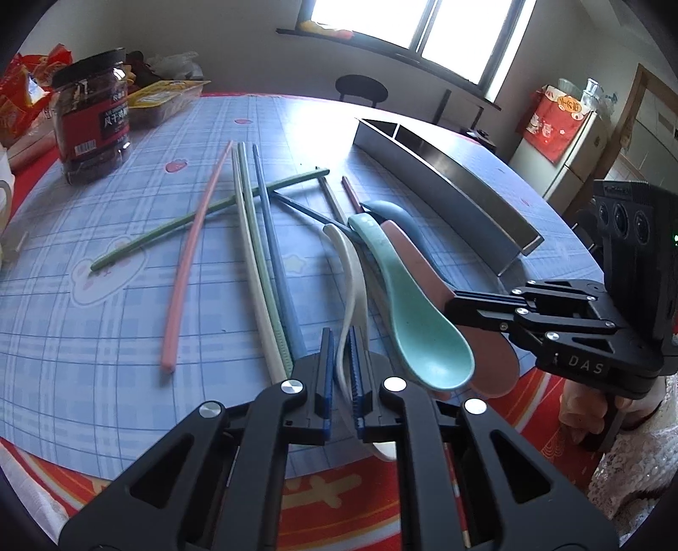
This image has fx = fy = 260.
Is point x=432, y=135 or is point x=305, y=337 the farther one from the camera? Point x=432, y=135
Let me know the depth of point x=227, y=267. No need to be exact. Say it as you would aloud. One hundred fifty-five millimetres
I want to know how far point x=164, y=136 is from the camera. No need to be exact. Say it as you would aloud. Two hundred fifty-four millimetres
